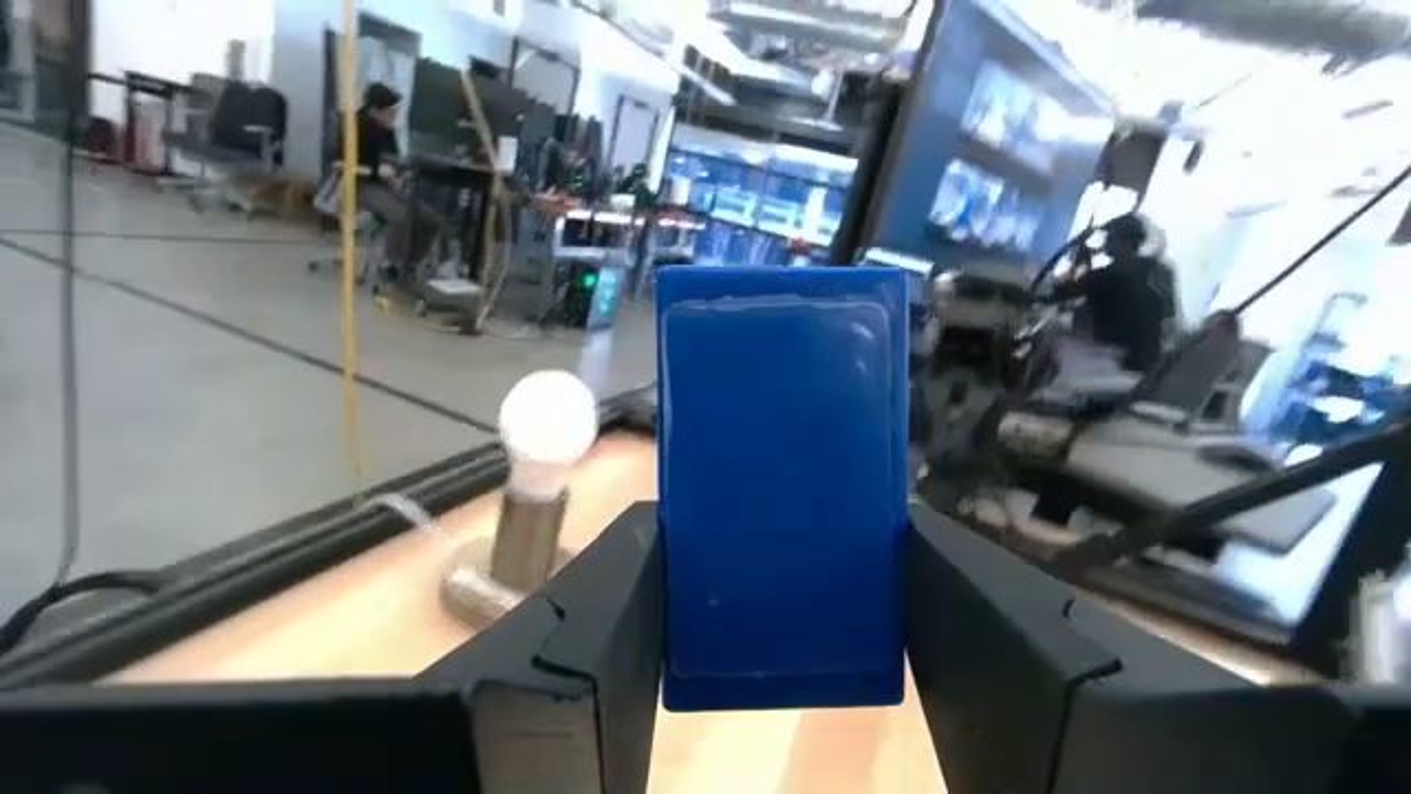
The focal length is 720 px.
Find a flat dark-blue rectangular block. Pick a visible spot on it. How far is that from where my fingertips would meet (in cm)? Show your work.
Where the fingertips would meet: pixel (777, 529), depth ≈ 11.0 cm
Flat dark-blue rectangular block: pixel (785, 479), depth ≈ 9.7 cm
Ahead = object depth - fingertip depth = 9.7 - 11.0 = -1.3 cm
Right of the fingertips ≈ 0.0 cm
Down from the fingertips ≈ -0.9 cm
Distance = √(ahead² + right² + down²) = √((-1.3)² + 0.0² + (-0.9)²) = 1.6 cm
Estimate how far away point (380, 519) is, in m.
0.499
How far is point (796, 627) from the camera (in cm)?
9.7
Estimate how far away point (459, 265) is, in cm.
415.3
